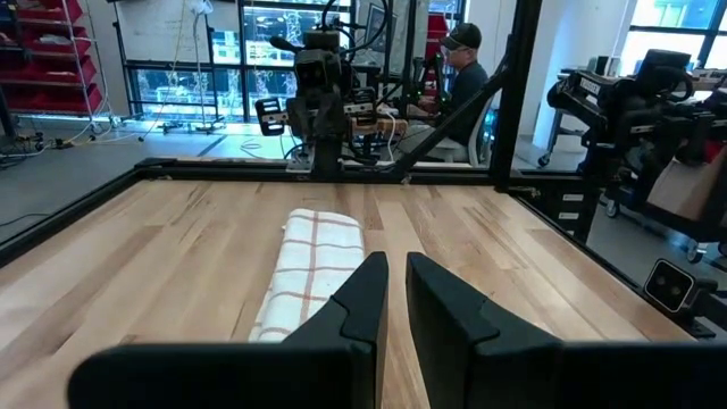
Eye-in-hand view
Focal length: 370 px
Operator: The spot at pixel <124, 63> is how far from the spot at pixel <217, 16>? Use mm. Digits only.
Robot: 1073
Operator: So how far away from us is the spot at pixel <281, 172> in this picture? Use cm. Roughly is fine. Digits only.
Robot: 74
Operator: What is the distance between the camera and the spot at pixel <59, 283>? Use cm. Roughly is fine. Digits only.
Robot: 38
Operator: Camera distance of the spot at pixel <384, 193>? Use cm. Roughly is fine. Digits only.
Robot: 71
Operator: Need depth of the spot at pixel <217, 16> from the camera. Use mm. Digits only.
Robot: 3688
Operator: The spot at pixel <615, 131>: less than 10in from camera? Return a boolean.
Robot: False
